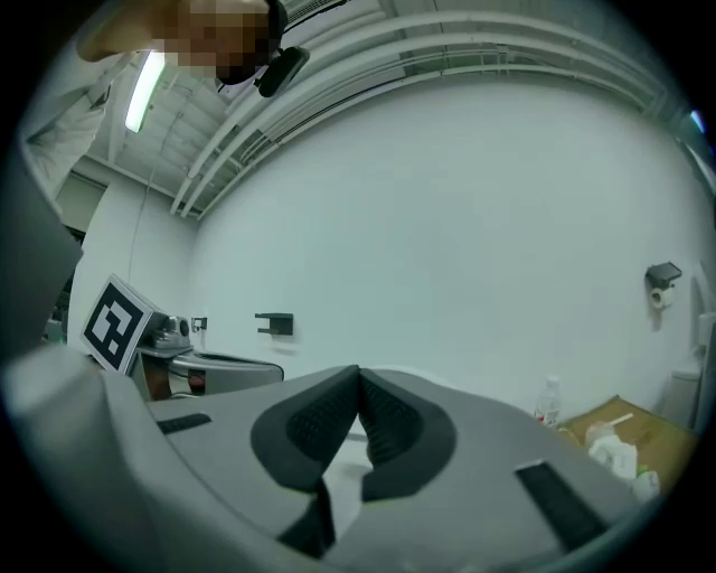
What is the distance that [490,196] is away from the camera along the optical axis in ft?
1.536

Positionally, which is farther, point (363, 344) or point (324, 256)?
point (324, 256)

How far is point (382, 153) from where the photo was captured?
2.307 ft

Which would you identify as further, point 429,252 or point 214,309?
point 214,309

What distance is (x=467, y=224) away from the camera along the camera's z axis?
49.0cm

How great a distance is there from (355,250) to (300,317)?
0.364 meters

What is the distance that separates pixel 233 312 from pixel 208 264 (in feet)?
2.808

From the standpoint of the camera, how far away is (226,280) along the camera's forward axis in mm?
1066

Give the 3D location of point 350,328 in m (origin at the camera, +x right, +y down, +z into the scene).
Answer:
(-0.033, 0.162, 0.584)

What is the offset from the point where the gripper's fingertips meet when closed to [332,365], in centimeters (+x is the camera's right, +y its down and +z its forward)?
(-9.3, 25.2, 47.4)

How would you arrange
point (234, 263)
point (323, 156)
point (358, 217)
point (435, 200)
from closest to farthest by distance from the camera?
point (435, 200) → point (358, 217) → point (323, 156) → point (234, 263)

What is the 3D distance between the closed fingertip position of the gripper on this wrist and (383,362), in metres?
0.461

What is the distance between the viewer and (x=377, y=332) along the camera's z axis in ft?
1.773

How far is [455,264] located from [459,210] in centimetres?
19.8

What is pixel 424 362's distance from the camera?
462mm

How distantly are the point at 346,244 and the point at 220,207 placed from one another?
1.952m

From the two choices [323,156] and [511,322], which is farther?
[323,156]

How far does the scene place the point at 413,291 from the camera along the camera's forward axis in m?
0.522

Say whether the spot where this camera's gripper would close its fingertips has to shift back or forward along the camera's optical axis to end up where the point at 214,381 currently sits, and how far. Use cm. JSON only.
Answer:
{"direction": "back", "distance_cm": 2.1}

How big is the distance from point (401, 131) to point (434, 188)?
1.498ft

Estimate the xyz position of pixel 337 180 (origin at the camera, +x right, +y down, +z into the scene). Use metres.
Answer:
(-0.116, -0.517, 0.777)

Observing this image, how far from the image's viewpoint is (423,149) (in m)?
0.616

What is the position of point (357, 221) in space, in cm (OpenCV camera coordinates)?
(-1.1, -25.3, 66.9)

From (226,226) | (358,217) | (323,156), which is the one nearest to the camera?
(358,217)

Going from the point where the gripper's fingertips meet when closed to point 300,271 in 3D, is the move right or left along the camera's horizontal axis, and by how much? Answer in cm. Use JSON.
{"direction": "left", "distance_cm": 26.5}

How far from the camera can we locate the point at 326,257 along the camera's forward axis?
69.6 centimetres

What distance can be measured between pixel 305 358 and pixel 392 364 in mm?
354
